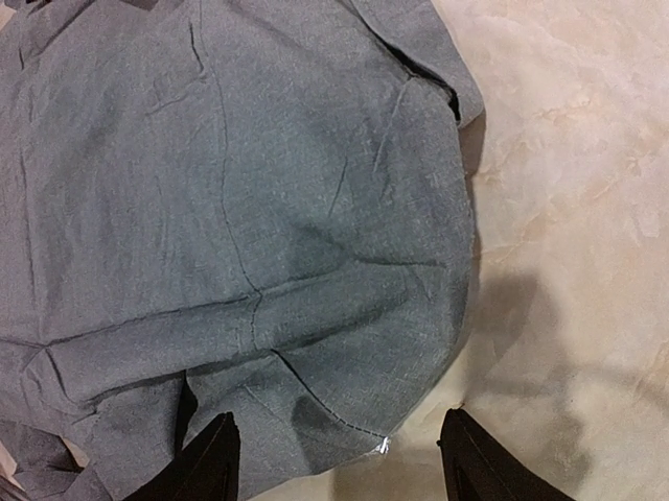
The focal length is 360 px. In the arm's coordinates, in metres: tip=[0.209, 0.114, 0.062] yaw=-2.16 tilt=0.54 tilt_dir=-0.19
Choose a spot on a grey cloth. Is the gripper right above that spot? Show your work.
Grey cloth: pixel (235, 218)
Going straight down, the gripper lands at: (362, 392)
Offset right in the image: about -0.059 m
Offset up in the image: about 0.072 m
Image right, in the arm's axes = (cos(yaw), sin(yaw)) = (cos(-2.16), sin(-2.16)) = (-0.556, -0.831)
Image up, in the arm's axes = (-sin(yaw), cos(yaw)) = (0.831, -0.556)
Move = offset right * image right + offset up * image up = -0.059 * (-0.556, -0.831) + 0.072 * (0.831, -0.556) = (0.093, 0.009) m
Goal = tip + move = (0.209, 0.114) + (0.093, 0.009) = (0.302, 0.123) m
Length of the move = sqrt(0.093^2 + 0.009^2) = 0.093 m
Lined up (within 0.02 m)? 0.093 >= 0.02, so no
